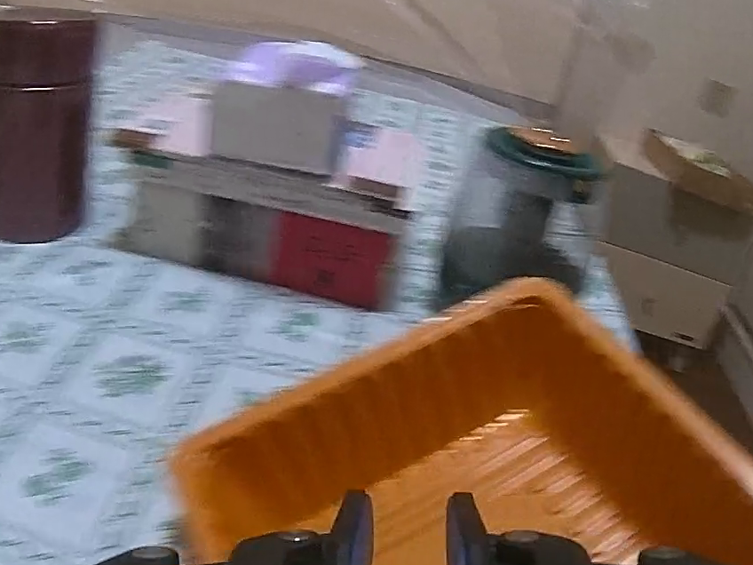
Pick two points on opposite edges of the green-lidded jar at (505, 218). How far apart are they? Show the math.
Real size ≈ 11.2 cm
Edges: (452, 209), (596, 234)
Apparent size = √((596 - 452)² + (234 - 209)²) = 146 px
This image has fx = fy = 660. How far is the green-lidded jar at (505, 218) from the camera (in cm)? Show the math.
Distance = focal length × real size / apparent size = 660 × 11.2 / 146 = 50.6 cm
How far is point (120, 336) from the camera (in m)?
0.420
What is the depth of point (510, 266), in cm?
49.0
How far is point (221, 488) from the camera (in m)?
0.290
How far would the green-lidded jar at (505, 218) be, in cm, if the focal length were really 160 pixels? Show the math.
Distance = focal length × real size / apparent size = 160 × 11.2 / 146 = 12.3 cm
